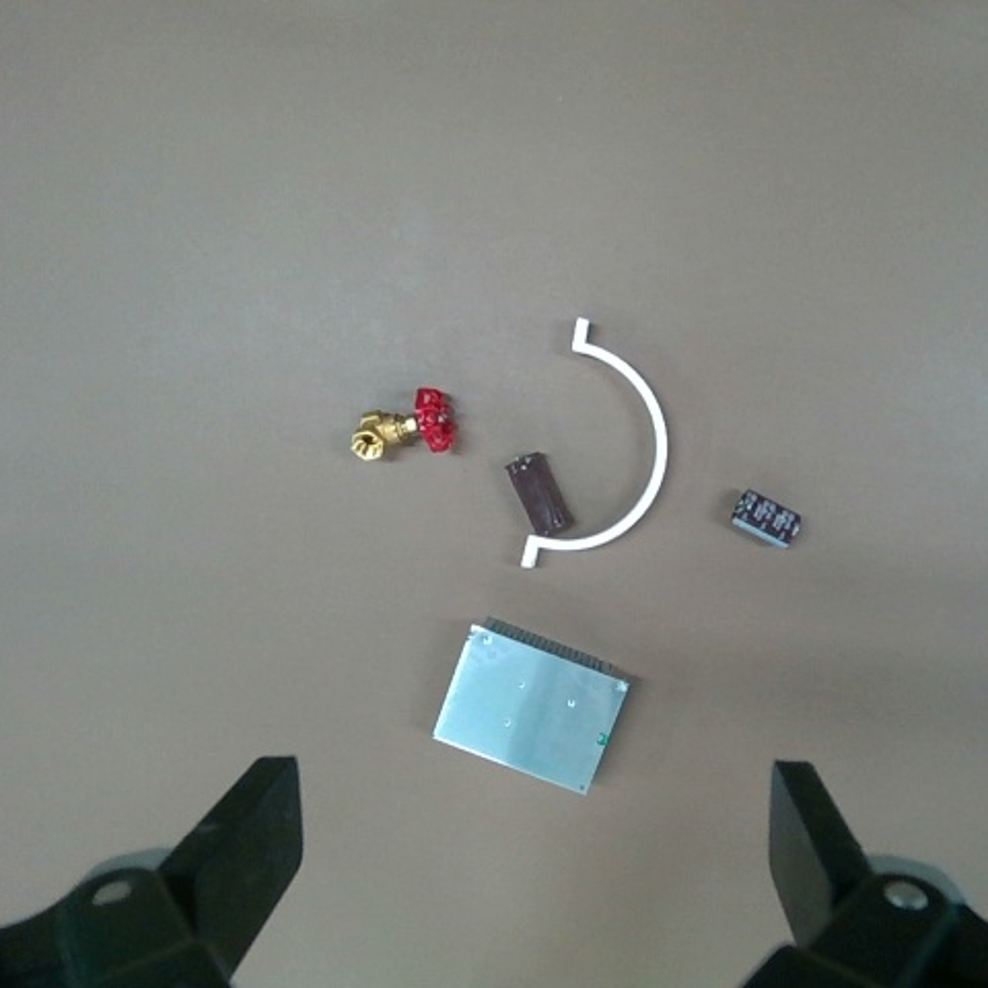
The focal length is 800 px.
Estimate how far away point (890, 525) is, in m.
0.634
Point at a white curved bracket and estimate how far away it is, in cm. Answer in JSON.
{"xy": [585, 348], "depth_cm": 61.3}
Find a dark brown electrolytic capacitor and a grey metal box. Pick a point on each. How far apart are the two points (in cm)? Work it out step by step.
Dark brown electrolytic capacitor: pixel (530, 472), depth ≈ 63.0 cm
Grey metal box: pixel (530, 704), depth ≈ 62.3 cm
Offset across the image ≈ 18.2 cm
Depth offset = 63.0 - 62.3 = 0.7 cm
Total distance = √(offset across the image² + depth offset²) = √(18.2² + 0.7²) = 18.2 cm
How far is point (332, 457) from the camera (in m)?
0.651
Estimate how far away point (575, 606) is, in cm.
65.3
